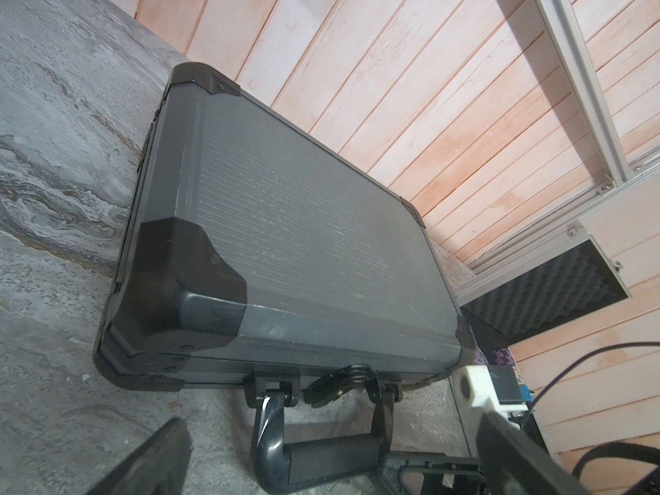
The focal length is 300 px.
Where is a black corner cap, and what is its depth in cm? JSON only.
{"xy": [190, 72], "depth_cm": 21.1}
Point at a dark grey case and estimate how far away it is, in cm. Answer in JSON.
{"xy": [278, 271], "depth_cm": 16.9}
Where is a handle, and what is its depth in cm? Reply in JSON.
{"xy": [293, 467], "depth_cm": 19.3}
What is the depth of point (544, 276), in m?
0.442
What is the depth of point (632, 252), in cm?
64.2
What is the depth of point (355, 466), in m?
0.229
